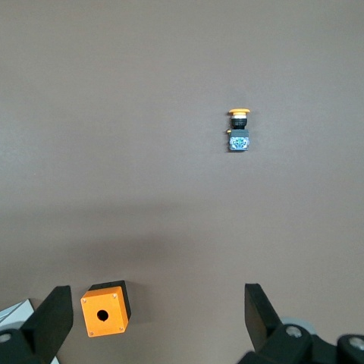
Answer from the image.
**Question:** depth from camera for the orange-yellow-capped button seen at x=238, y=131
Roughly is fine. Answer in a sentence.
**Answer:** As far as I can tell, the orange-yellow-capped button seen at x=238, y=131 is 545 millimetres from the camera.

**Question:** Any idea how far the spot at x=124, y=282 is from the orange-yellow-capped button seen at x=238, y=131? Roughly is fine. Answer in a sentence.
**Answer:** Taking depth into account, the spot at x=124, y=282 and the orange-yellow-capped button seen at x=238, y=131 are 377 millimetres apart.

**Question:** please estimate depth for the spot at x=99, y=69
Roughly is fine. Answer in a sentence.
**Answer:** The spot at x=99, y=69 lies at roughly 574 millimetres from the camera.

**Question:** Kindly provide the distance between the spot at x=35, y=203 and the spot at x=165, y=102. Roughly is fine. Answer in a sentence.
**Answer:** In the real scene, the spot at x=35, y=203 and the spot at x=165, y=102 are separated by 335 millimetres, point to point.

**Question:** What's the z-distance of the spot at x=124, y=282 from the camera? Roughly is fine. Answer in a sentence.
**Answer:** The camera sees the spot at x=124, y=282 at a depth of 597 millimetres.

